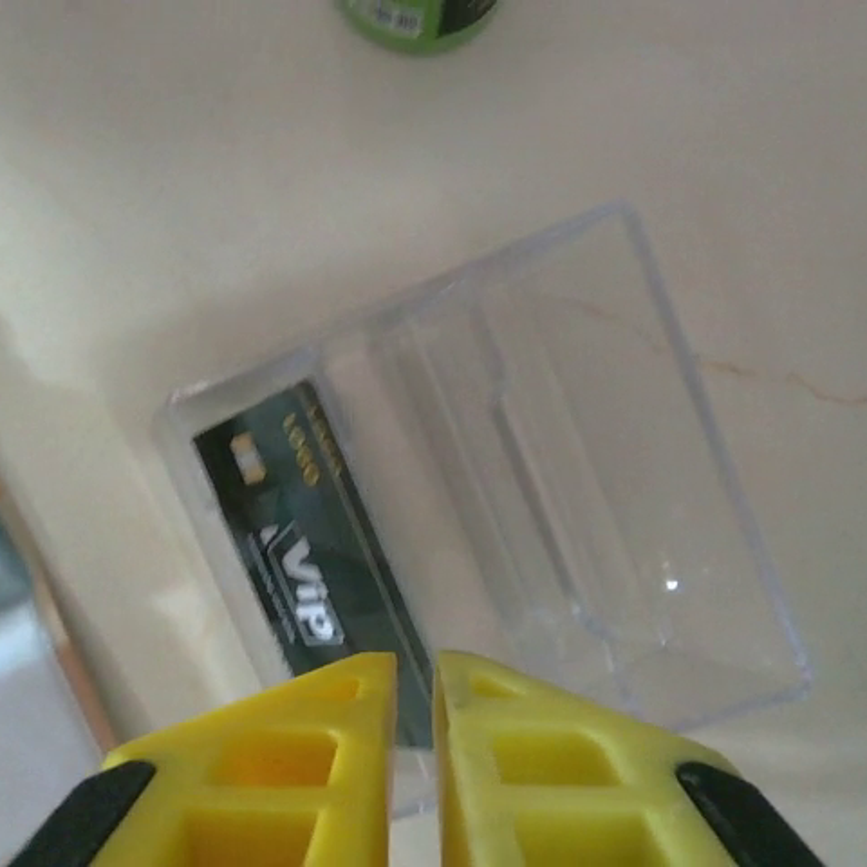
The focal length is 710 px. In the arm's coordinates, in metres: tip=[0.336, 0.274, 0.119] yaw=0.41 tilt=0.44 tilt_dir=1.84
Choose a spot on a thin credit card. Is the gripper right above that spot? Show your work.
Thin credit card: pixel (311, 551)
Where the gripper would land: (397, 582)
Error right in the picture ≈ -0.019 m
Error up in the picture ≈ 0.005 m
Picture right, in the arm's axes = (cos(yaw), sin(yaw)) = (cos(0.41), sin(0.41)) = (0.917, 0.399)
Picture up, in the arm's axes = (-sin(yaw), cos(yaw)) = (-0.399, 0.917)
Move = error right · picture right + error up · picture up = -0.019 · (0.917, 0.399) + 0.005 · (-0.399, 0.917) = (-0.019, -0.003) m
New position = tip + move = (0.336, 0.274) + (-0.019, -0.003) = (0.317, 0.271) m
Distance to move = √((-0.019)² + (-0.003)²) = 0.019 m
Lined up (within 0.02 m)? 0.019 < 0.02, so yes
